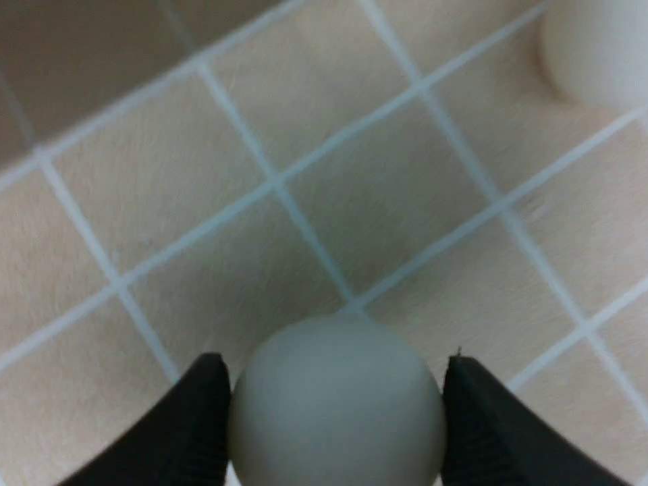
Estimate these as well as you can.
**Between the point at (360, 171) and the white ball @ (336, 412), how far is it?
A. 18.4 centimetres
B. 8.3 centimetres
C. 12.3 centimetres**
B

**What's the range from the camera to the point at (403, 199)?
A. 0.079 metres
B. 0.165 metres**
B

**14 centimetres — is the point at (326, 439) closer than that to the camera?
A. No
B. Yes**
B

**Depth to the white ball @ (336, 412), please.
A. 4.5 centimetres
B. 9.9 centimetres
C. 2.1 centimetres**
B

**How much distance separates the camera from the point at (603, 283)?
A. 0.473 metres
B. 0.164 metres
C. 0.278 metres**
B

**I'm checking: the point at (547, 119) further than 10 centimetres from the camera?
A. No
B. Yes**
B

